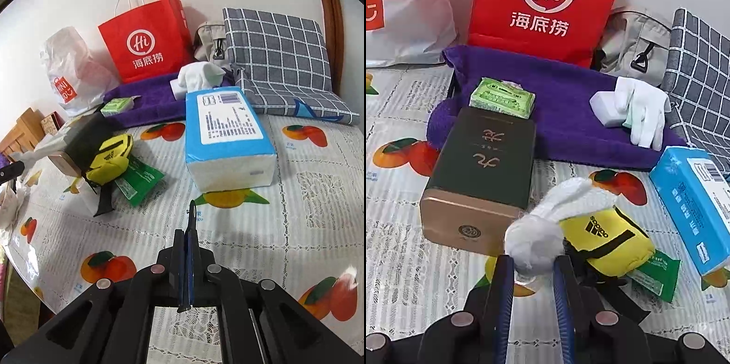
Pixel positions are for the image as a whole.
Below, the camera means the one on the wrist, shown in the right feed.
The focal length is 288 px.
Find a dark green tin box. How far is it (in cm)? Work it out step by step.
Pixel: (485, 170)
Edges: (432, 170), (530, 192)
Apparent size = √((530 - 432)² + (192 - 170)²) = 100 px
Real size ≈ 7.6 cm
Distance = focal length · real size / apparent size = 288 · 7.6 / 100 = 21.9 cm
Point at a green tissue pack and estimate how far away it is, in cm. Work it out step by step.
Pixel: (501, 97)
Edges: (474, 90), (534, 104)
Apparent size = √((534 - 474)² + (104 - 90)²) = 62 px
Real size ≈ 7.7 cm
Distance = focal length · real size / apparent size = 288 · 7.7 / 62 = 35.8 cm
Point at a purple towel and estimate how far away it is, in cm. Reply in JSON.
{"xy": [575, 100], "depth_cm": 43.9}
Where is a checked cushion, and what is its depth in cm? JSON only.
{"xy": [709, 77], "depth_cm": 44.4}
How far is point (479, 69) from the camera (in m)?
0.42
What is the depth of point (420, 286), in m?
0.21
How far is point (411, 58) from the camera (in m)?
0.38
